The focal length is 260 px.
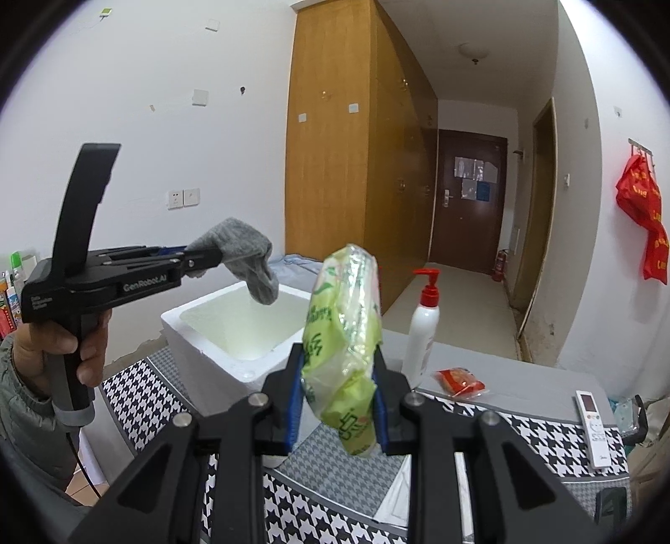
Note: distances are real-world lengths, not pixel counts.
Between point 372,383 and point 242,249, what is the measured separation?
0.584ft

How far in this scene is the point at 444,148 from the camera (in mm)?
3076

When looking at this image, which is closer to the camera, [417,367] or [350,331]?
[350,331]

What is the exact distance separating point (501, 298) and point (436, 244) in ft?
4.49

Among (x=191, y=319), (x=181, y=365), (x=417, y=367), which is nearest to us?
(x=181, y=365)

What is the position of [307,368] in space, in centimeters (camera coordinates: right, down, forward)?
(-1.0, 3.2, 9.4)

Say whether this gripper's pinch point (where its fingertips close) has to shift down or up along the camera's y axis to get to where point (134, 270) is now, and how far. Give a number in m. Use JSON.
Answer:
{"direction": "up", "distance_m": 0.045}

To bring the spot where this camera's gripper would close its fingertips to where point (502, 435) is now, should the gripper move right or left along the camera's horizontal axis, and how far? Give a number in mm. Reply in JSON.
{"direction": "right", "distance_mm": 46}

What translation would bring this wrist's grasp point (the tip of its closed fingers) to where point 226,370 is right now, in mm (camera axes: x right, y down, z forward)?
(-92, 35, 64)

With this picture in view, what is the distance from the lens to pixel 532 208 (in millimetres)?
1917

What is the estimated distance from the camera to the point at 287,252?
1.78m

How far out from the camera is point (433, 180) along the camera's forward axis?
125.04 inches

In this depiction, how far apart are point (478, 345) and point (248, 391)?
6.516 feet

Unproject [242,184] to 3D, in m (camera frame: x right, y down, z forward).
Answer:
(-0.523, -0.567, 1.304)

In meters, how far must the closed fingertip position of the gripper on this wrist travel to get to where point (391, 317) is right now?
2.09

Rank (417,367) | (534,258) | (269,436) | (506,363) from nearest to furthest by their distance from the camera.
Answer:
(269,436) < (417,367) < (506,363) < (534,258)

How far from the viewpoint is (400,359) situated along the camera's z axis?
46.6 cm

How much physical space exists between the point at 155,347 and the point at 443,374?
4.141 ft

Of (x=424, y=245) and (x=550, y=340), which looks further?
(x=424, y=245)

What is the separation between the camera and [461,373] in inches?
15.14

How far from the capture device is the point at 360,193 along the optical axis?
137.6cm

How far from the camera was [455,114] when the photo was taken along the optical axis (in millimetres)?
2801

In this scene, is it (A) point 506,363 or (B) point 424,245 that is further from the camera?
(B) point 424,245

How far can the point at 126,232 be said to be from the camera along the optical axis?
80.1 centimetres

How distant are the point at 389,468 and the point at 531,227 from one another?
8.809ft

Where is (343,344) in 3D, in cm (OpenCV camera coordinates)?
(0.3, 2.2, 9.4)

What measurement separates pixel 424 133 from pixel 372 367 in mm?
3003
